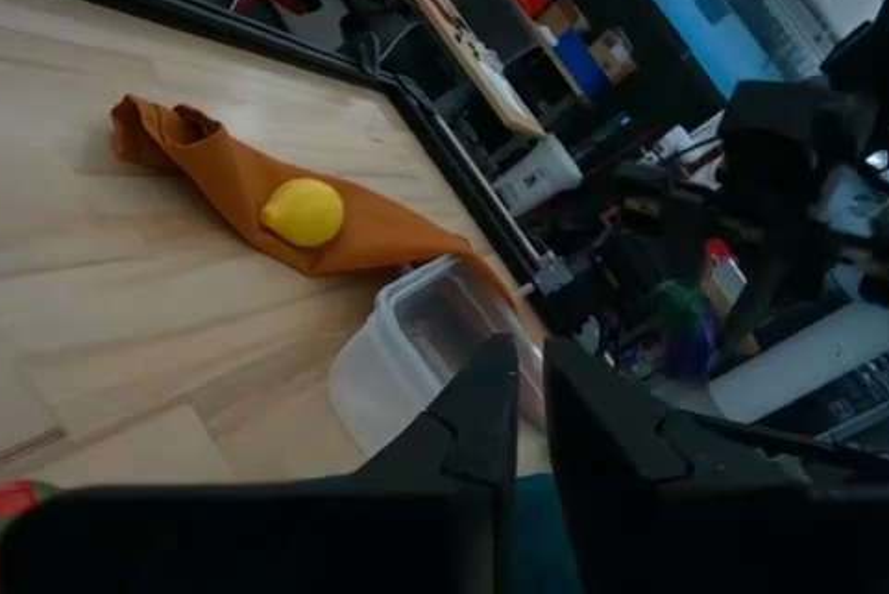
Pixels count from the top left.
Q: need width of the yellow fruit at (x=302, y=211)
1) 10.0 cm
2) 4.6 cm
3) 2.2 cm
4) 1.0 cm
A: 2
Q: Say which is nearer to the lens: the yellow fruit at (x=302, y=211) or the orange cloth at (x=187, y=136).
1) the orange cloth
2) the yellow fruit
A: 1
